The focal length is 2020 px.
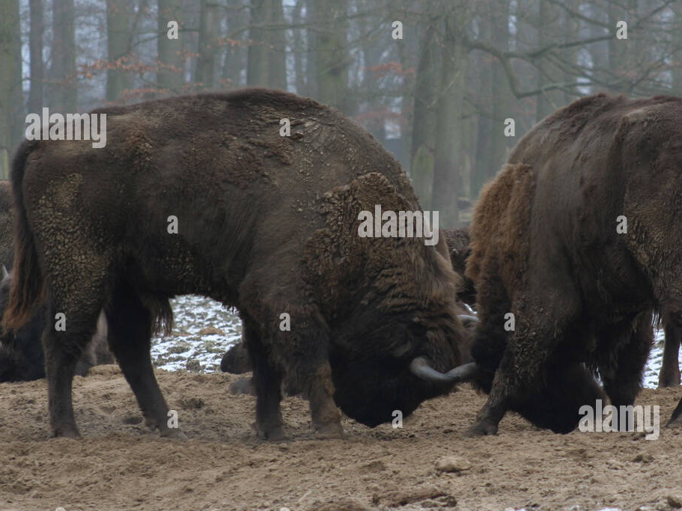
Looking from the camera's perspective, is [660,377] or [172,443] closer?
[172,443]

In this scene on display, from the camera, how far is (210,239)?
39.2ft

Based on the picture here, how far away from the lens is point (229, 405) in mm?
14769

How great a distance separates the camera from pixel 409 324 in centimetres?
1195

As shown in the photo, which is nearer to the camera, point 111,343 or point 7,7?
point 111,343

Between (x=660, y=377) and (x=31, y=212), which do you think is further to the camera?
(x=660, y=377)

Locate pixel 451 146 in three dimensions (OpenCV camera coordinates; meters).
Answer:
(1.84, -1.83, 33.72)

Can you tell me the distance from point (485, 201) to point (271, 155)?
65.4 inches

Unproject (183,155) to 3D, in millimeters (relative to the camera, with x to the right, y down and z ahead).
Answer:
(-935, -597, 12064)

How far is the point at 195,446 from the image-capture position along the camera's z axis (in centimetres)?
1114

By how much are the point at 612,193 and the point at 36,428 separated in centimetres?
403

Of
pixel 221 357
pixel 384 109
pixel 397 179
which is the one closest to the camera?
pixel 397 179

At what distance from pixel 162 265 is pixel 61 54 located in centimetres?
4573

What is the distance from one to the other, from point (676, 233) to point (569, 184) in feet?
4.14

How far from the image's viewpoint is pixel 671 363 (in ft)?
52.8

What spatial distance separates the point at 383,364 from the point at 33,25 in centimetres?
4631

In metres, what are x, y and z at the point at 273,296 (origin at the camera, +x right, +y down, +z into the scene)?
(-0.38, 0.23, 11.48)

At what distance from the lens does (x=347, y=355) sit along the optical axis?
12.0 m

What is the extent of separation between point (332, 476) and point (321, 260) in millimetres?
2330

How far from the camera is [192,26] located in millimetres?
55057

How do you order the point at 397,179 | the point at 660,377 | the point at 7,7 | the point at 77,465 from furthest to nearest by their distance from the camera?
the point at 7,7 → the point at 660,377 → the point at 397,179 → the point at 77,465

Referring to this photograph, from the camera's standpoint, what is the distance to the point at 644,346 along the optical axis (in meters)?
12.9

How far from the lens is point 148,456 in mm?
10710
